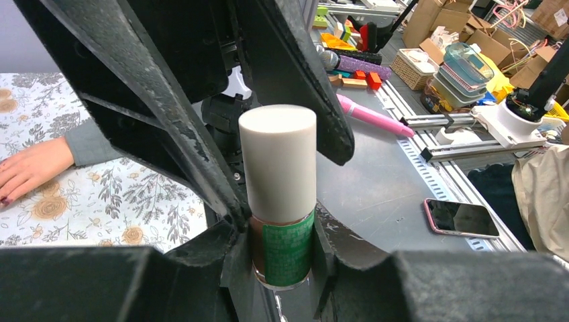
Operator: At what distance from the camera does the white cap at (278,159) appear? A rough figure will do.
Robot: ~8 centimetres
Operator: How far away from the viewer does the polish bottle at (287,249) sit? A rough figure will do.
Robot: ~8 centimetres
Operator: Depth reading at the grey sleeve at (90,142)? A rough figure will do.
Robot: ~51 centimetres
Operator: In this picture, how far from the camera is pixel (116,226)? A rough figure will do.
Robot: ~46 centimetres
Operator: Identify whichever of pixel (41,309) and the floral cloth at (144,194) lies farther from the camera.
Robot: The floral cloth at (144,194)
Operator: Need depth of pixel (121,35) from the camera. A rough figure will do.
Robot: ~8 centimetres
